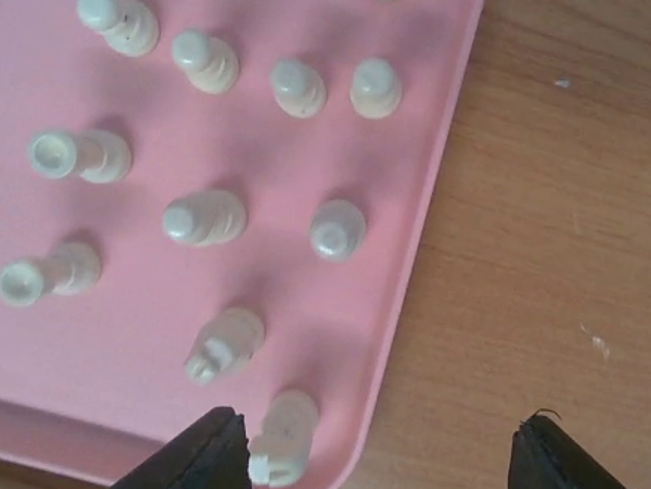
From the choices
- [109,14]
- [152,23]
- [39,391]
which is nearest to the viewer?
[109,14]

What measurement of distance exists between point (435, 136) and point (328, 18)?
0.049 meters

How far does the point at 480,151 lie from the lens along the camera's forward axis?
18.0 centimetres

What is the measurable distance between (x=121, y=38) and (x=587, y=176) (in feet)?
0.482

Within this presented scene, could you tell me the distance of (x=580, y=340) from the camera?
0.183m

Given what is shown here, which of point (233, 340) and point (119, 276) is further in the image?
point (119, 276)

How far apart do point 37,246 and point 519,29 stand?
0.549 feet

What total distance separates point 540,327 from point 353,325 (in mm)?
60

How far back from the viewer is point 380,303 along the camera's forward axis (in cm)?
18.4

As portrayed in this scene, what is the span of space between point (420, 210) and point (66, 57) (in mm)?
120

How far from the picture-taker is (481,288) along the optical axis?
0.606ft

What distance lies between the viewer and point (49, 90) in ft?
0.621

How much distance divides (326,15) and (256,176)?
54mm

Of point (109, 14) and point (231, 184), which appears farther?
point (231, 184)

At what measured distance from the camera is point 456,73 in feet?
0.542

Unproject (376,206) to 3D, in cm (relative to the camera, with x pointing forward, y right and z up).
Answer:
(18.3, 1.6, 1.2)

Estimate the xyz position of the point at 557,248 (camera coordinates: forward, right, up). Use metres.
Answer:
(0.181, 0.074, -0.001)

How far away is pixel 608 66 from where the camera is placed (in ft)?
0.571

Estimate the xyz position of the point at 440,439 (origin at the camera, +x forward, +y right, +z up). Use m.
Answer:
(0.191, 0.038, -0.064)

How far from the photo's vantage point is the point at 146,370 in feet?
0.642

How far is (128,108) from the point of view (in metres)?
0.187

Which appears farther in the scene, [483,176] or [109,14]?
[483,176]

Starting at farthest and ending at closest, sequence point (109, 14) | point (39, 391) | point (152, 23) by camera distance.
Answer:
1. point (39, 391)
2. point (152, 23)
3. point (109, 14)
